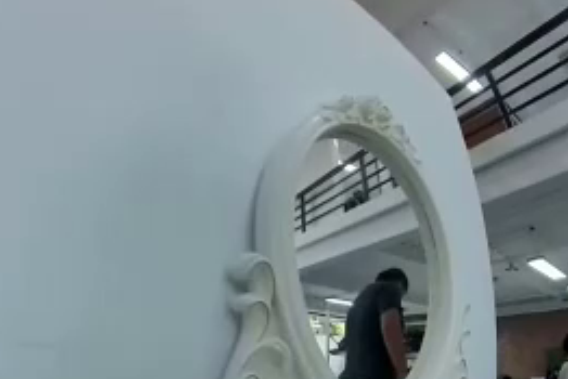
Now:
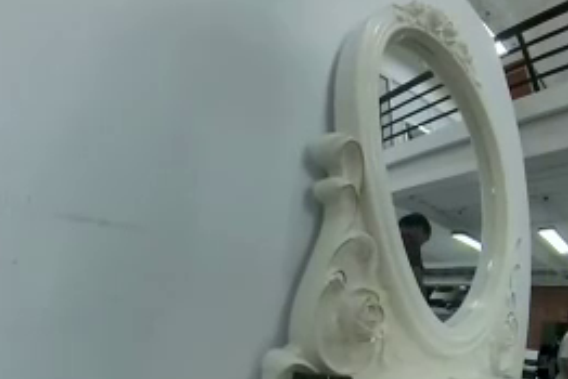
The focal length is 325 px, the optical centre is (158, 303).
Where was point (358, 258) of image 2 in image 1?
[272, 362]
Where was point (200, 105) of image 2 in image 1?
[130, 240]
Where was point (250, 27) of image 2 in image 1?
[179, 157]
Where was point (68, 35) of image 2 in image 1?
[22, 188]
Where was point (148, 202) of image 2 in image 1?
[86, 329]
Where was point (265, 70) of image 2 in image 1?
[191, 198]
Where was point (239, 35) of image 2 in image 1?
[168, 168]
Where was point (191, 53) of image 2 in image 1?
[124, 193]
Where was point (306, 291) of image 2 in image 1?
out of view
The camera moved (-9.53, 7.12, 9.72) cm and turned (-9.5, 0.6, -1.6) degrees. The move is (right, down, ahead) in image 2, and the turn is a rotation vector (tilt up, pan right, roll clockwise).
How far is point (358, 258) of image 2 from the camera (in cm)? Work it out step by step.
Same point in image 1: (272, 362)
Lens distortion: too large to triangulate
Depth ≈ 38.0 cm
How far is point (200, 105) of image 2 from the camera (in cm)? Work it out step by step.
Same point in image 1: (130, 240)
Lens distortion: too large to triangulate
Depth ≈ 36.6 cm
